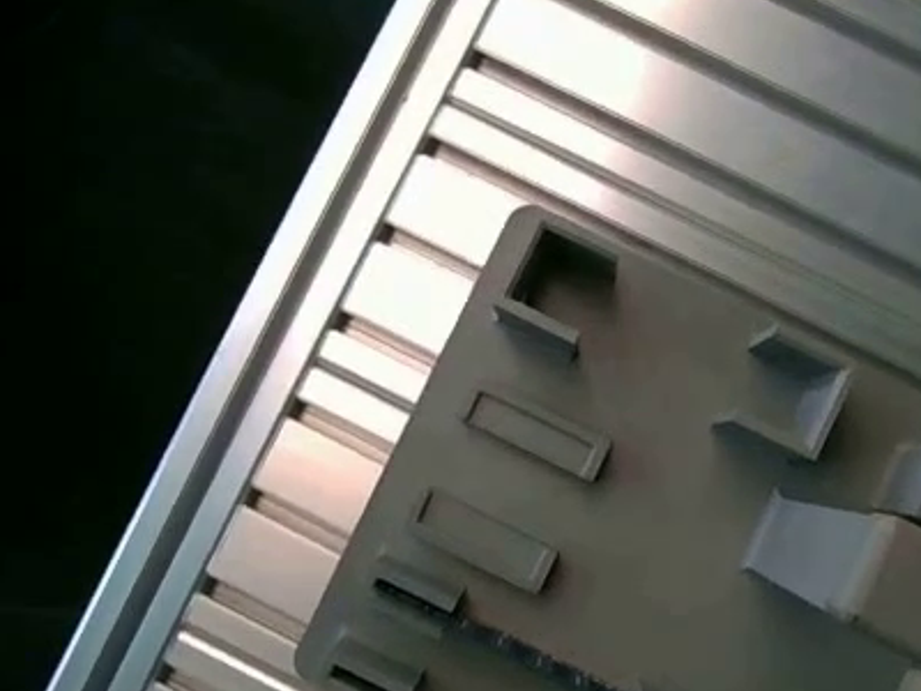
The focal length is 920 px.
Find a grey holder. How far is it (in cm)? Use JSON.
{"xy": [876, 572], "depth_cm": 21.7}
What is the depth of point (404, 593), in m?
0.34
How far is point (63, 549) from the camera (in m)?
1.17
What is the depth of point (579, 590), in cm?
35.4
